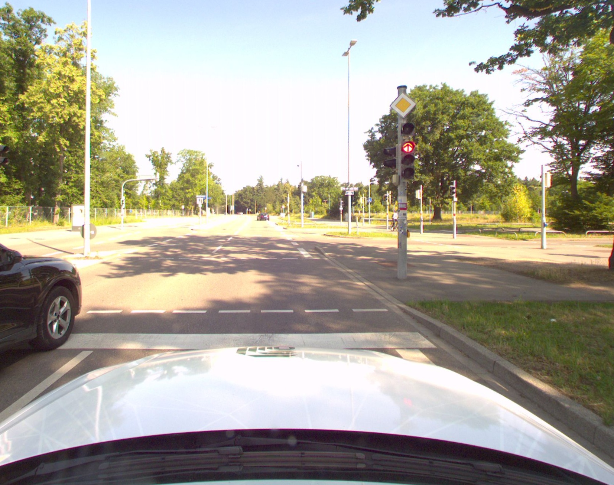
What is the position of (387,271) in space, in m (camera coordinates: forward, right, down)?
(9.31, 1.92, 0.67)

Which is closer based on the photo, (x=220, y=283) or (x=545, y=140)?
(x=220, y=283)

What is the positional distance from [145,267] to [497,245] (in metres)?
15.8

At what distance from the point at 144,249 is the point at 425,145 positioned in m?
41.8

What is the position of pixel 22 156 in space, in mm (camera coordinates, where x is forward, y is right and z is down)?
(31055, -27652, -8155)

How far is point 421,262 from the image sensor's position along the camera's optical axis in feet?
35.7

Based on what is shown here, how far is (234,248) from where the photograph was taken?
1511cm

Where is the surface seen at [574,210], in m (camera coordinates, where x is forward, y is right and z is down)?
(25.24, 16.70, -2.17)

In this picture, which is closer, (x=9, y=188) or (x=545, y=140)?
(x=545, y=140)

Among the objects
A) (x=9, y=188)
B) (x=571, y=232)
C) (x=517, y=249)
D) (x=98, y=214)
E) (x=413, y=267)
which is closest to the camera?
(x=413, y=267)

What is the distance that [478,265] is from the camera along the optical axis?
407 inches

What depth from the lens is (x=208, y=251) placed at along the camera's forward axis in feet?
45.3

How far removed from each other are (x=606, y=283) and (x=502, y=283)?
1.84 meters

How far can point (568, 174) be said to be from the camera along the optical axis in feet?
87.2

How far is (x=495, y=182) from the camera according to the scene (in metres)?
50.4

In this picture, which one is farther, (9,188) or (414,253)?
(9,188)

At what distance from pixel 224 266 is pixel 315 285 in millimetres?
3440

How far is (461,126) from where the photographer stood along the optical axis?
4672cm

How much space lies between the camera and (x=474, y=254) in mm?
13144

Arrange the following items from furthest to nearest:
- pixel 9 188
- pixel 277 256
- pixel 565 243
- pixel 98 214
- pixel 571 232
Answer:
pixel 98 214 → pixel 9 188 → pixel 571 232 → pixel 565 243 → pixel 277 256

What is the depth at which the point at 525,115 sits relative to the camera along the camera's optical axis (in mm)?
29126

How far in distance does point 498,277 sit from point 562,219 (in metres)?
22.0

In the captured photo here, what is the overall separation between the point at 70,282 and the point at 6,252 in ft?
3.76
